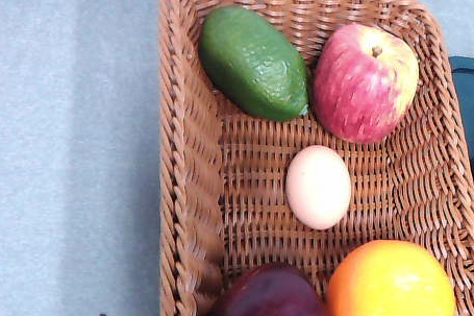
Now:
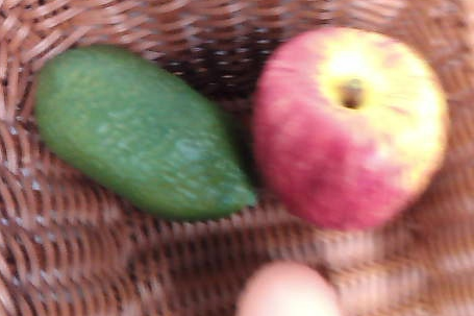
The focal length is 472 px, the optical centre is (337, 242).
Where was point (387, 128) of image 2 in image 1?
[394, 68]
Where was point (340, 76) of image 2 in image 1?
[369, 43]
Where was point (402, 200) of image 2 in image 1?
[394, 116]
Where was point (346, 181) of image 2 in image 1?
[370, 90]
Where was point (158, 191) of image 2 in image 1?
[264, 83]
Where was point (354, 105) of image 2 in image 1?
[375, 56]
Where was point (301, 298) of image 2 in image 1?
[331, 160]
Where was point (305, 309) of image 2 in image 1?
[333, 165]
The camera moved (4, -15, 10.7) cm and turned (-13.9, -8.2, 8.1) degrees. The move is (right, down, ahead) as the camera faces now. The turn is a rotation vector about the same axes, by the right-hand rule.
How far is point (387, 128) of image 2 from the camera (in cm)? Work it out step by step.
Same point in image 1: (394, 68)
Lens distortion: small
With the camera's turn undone = (394, 68) rotated by (13.9, 8.2, -8.1) degrees = (439, -98)
Disparity in y = -98 - 128 = -226 px
Pixels from centre = -98 - 242 = -340 px
Depth = (focal length * move down - pixels from centre * move ahead) / disparity = (472 * (-15) - (-340) * 10.7) / (-226) = (-7080 - (-3638)) / (-226) = -3442 / (-226) = 15.2 cm
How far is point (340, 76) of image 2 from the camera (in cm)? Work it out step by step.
Same point in image 1: (369, 43)
Lens distortion: small
With the camera's turn undone = (369, 43) rotated by (13.9, 8.2, -8.1) degrees = (406, -124)
Disparity in y = -124 - 76 = -200 px
Pixels from centre = -124 - 242 = -366 px
Depth = (focal length * move down - pixels from centre * move ahead) / disparity = (472 * (-15) - (-366) * 10.7) / (-200) = (-7080 - (-3916.2)) / (-200) = -3163.8 / (-200) = 15.8 cm
